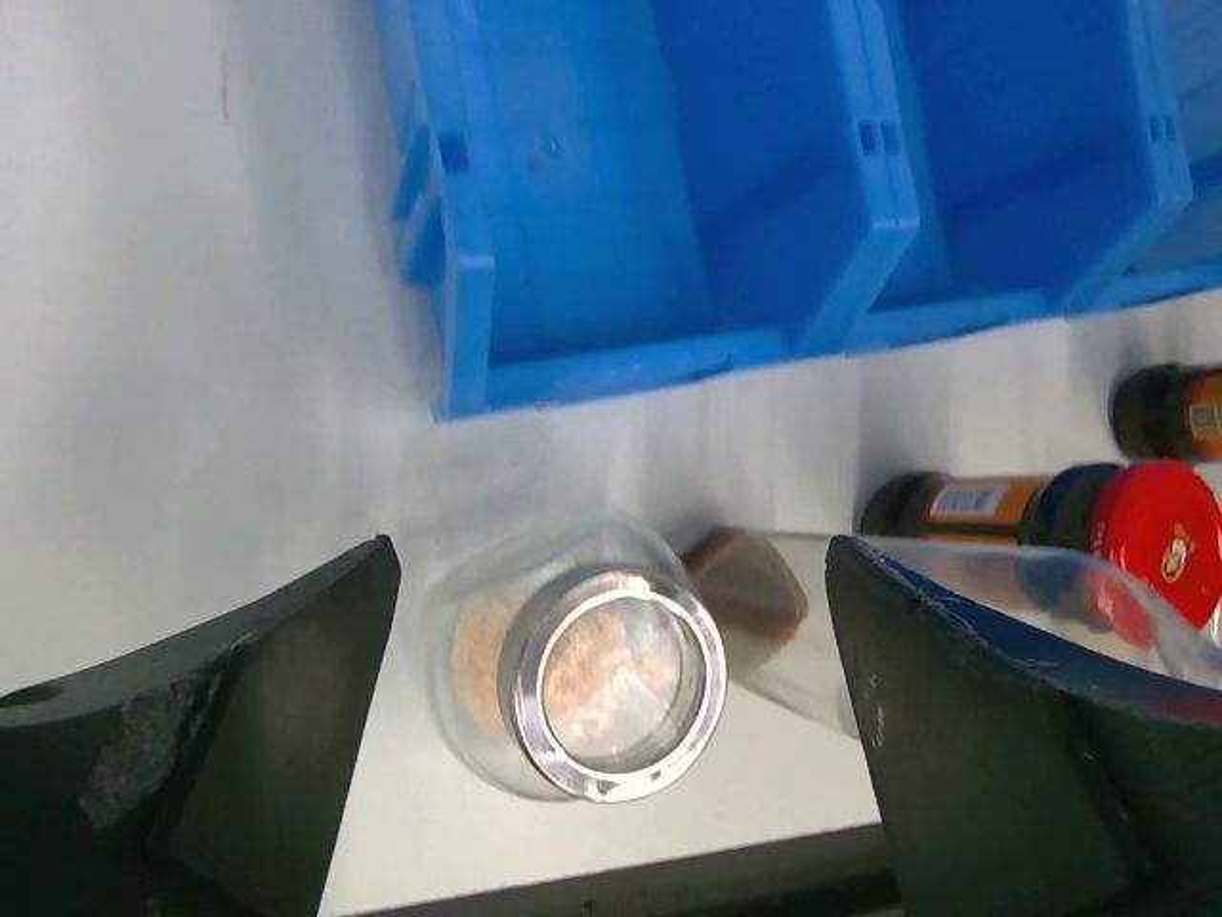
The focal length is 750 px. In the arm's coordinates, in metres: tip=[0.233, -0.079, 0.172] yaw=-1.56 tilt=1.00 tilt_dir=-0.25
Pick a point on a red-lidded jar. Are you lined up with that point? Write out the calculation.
Red-lidded jar: pixel (1148, 516)
Spot straight below the gripper: (463, 536)
Error right in the picture: about 0.215 m
Error up in the picture: about 0.005 m
Picture right, in the arm's axes = (cos(yaw), sin(yaw)) = (cos(-1.56), sin(-1.56)) = (0.011, -1.000)
Picture up, in the arm's axes = (-sin(yaw), cos(yaw)) = (1.000, 0.011)
Move = error right * picture right + error up * picture up = 0.215 * (0.011, -1.000) + 0.005 * (1.000, 0.011) = (0.007, -0.215) m
Target = tip + move = (0.233, -0.079) + (0.007, -0.215) = (0.240, -0.294) m
Length of the move = sqrt(0.007^2 + (-0.215)^2) = 0.215 m
Lined up (within 0.02 m)? 0.215 >= 0.02, so no
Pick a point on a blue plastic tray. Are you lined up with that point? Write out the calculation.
Blue plastic tray: pixel (659, 191)
Spot straight below the gripper: (463, 536)
Error right in the picture: about 0.088 m
Error up in the picture: about 0.156 m
Picture right, in the arm's axes = (cos(yaw), sin(yaw)) = (cos(-1.56), sin(-1.56)) = (0.011, -1.000)
Picture up, in the arm's axes = (-sin(yaw), cos(yaw)) = (1.000, 0.011)
Move = error right * picture right + error up * picture up = 0.088 * (0.011, -1.000) + 0.156 * (1.000, 0.011) = (0.157, -0.086) m
Target = tip + move = (0.233, -0.079) + (0.157, -0.086) = (0.390, -0.165) m
Length of the move = sqrt(0.157^2 + (-0.086)^2) = 0.179 m
Lined up (within 0.02 m)? 0.179 >= 0.02, so no
